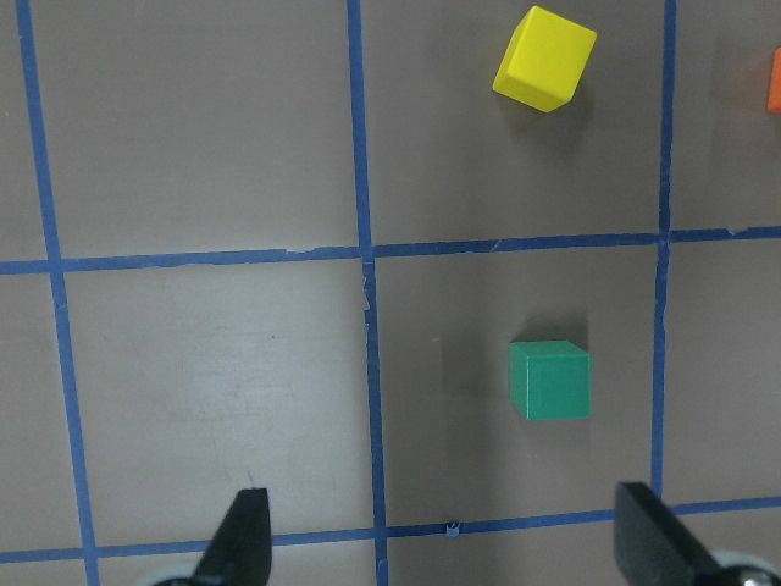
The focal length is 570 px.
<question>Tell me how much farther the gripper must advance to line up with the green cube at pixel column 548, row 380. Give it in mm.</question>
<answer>Roughly 254 mm.</answer>
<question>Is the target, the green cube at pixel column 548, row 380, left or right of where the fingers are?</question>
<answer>Right.</answer>
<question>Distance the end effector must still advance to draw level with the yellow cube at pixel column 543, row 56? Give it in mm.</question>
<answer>Roughly 249 mm.</answer>
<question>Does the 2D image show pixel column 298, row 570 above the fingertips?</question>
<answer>Nope.</answer>
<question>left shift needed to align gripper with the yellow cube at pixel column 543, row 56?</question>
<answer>Nope.</answer>
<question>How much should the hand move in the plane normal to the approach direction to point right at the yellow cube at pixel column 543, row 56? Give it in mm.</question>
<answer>Right by 88 mm, up by 193 mm.</answer>
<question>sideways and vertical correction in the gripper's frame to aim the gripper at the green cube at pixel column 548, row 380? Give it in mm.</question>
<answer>Right by 99 mm, down by 34 mm.</answer>
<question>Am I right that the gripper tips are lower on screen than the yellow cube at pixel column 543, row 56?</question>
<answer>Yep.</answer>
